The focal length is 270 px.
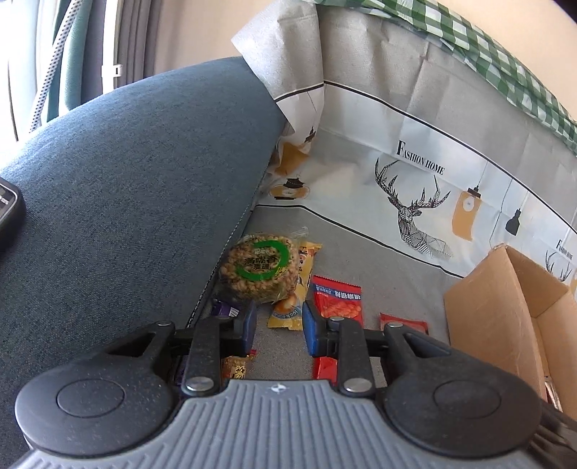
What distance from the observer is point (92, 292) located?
0.309ft

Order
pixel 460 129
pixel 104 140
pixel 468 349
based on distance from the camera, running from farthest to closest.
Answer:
1. pixel 460 129
2. pixel 468 349
3. pixel 104 140

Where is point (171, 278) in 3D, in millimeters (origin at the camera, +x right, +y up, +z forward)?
(-61, -21, 142)

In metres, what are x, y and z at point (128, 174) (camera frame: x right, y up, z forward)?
(-0.085, 0.037, 0.130)

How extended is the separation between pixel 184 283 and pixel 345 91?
418 mm

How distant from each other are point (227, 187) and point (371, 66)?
37.5cm

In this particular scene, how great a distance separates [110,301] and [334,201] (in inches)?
14.69

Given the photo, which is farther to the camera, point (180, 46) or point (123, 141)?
point (180, 46)

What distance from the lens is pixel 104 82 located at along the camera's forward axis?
406 mm

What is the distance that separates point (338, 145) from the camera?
0.462 metres

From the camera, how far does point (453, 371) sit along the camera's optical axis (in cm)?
5.8

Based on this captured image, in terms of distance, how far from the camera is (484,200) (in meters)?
0.471

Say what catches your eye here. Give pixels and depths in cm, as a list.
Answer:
- round green-ringed nut cake [259, 268]: 26.6 cm
- yellow packet [292, 310]: 25.8 cm
- big blue cushion [126, 188]: 12.7 cm
- sofa seat [379, 267]: 35.8 cm

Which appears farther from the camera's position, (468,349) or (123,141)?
(468,349)

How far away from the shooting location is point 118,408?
1.74 inches

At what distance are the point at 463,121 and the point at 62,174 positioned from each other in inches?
24.02

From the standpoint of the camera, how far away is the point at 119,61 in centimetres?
48.1

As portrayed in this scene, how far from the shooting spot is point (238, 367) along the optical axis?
21.6 cm
